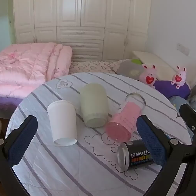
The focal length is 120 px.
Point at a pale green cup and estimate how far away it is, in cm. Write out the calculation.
Position in the image: (93, 105)
Opposite edges: (80, 107), (108, 103)
Size in the image = √((108 - 80)² + (107 - 103)²) = 28 px
Physical size ≈ 7.1 cm
Depth = focal length × physical size / size in the image = 120 × 7.1 / 28 = 30.4 cm
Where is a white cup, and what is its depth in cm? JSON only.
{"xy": [62, 122], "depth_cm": 24.1}
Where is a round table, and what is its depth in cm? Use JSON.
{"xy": [69, 177], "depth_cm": 17.9}
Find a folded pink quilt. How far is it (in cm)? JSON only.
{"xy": [20, 70], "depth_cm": 84.7}
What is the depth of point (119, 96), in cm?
40.5
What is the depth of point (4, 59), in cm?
103.5
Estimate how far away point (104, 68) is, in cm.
152.1
